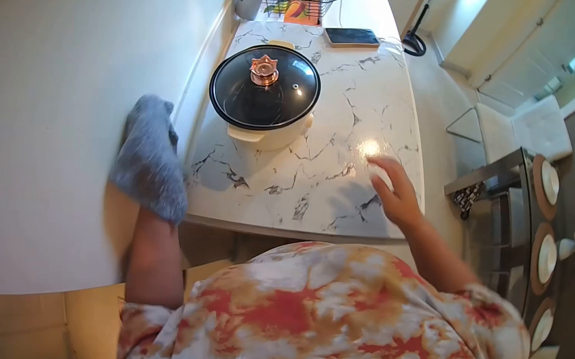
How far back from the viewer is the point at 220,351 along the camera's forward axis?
163 millimetres

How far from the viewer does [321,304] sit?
0.208 meters

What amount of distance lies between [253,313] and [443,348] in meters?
0.186

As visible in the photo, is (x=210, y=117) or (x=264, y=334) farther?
(x=210, y=117)

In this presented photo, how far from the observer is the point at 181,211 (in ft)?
1.088

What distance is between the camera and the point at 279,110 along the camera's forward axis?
18.14 inches

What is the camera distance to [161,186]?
0.976 ft

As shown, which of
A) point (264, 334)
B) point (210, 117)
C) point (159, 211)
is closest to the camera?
point (264, 334)

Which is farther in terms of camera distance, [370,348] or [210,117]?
[210,117]

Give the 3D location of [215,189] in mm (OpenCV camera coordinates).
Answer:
(-147, 21, 464)

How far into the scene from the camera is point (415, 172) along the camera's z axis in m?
0.496

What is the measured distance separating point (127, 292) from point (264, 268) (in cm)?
23.3

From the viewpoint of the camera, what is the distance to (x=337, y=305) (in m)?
0.207

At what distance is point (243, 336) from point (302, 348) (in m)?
0.056

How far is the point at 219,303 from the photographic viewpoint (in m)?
0.219

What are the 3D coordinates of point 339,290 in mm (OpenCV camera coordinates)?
(56, 120, 230)

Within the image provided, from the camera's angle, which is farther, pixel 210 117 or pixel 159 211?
pixel 210 117

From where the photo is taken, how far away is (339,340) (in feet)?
0.553

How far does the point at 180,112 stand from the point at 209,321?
0.413m

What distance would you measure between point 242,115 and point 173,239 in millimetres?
269

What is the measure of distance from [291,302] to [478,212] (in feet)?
6.389

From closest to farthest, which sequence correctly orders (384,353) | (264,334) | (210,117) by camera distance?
(384,353)
(264,334)
(210,117)

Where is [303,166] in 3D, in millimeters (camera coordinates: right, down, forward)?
(33, -27, 488)
